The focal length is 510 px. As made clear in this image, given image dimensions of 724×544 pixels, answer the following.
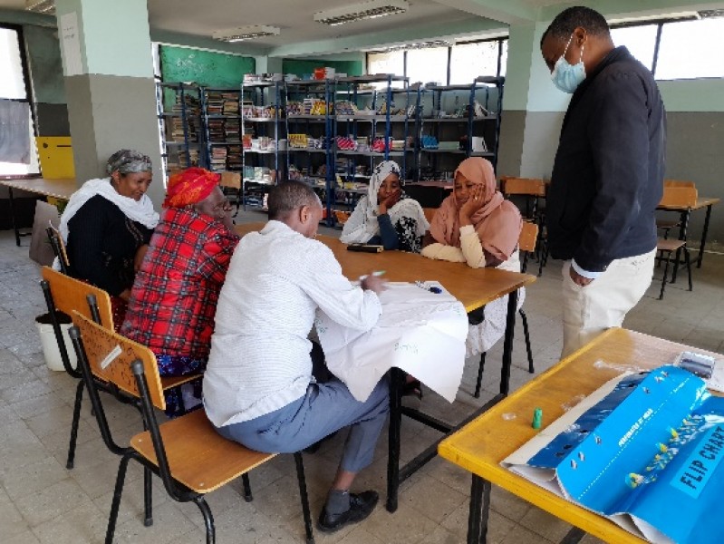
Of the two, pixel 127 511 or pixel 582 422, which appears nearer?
pixel 582 422

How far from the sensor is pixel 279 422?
1444mm

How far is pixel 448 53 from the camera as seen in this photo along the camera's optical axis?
27.4 feet

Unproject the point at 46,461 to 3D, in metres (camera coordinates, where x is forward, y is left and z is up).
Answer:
(2.16, 1.32, -0.79)

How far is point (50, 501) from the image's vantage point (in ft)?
6.31

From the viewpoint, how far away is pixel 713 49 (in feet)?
19.5

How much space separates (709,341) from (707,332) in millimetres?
191

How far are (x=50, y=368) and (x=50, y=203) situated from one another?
2.63 m

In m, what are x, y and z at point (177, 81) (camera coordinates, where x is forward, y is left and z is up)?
(9.16, 3.29, 3.40)

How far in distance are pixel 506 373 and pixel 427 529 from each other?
931 mm

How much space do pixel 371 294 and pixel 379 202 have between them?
171cm

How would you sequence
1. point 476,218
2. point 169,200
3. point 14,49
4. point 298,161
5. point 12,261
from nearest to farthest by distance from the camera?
point 169,200, point 476,218, point 12,261, point 14,49, point 298,161

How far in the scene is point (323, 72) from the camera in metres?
7.23

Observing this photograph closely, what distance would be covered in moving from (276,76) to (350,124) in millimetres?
1316

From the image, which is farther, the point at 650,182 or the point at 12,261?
the point at 12,261

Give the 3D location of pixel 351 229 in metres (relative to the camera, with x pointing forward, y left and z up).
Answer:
(3.36, 0.07, 0.28)

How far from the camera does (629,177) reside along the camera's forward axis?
58.0 inches

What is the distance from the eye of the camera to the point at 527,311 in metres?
4.12

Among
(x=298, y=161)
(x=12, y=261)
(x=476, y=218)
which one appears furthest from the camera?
(x=298, y=161)

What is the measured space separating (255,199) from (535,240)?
6.56m

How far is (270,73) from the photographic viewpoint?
9125 millimetres

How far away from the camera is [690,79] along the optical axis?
605 centimetres

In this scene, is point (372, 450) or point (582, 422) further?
point (372, 450)
